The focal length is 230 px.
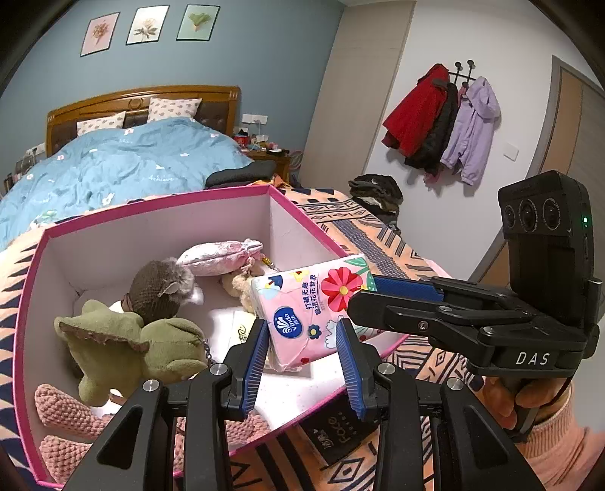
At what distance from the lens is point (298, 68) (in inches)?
61.72

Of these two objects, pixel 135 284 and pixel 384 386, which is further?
pixel 135 284

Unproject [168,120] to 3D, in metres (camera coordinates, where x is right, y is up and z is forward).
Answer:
(-0.903, 0.966, 1.118)

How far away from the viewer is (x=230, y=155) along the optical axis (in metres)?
1.00

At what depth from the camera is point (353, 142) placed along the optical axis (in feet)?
5.56

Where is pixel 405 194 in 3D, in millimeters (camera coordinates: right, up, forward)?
(696, 500, 1460)

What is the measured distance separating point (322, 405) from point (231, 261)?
0.17 metres

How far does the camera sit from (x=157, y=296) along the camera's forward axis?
0.539ft

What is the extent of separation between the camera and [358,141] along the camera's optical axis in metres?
1.65

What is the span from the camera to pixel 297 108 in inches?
74.05

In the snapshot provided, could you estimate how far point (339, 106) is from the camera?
5.533 feet

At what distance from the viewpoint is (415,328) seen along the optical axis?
93 millimetres

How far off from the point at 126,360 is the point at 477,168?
1.48m

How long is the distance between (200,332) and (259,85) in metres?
2.18

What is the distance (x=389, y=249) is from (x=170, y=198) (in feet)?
1.26

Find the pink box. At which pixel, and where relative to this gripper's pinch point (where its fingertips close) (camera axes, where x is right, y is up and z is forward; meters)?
[289, 207], offset (-0.017, 0.101, 0.121)

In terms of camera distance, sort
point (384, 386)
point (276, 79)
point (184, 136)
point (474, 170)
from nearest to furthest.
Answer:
point (384, 386) → point (474, 170) → point (184, 136) → point (276, 79)

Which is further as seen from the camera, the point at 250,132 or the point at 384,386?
the point at 250,132

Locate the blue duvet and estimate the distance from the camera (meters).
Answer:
(125, 166), 0.675 meters

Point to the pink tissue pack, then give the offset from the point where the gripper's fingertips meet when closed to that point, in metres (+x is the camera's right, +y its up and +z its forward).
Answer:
(314, 310), offset (0.005, 0.012, -0.010)
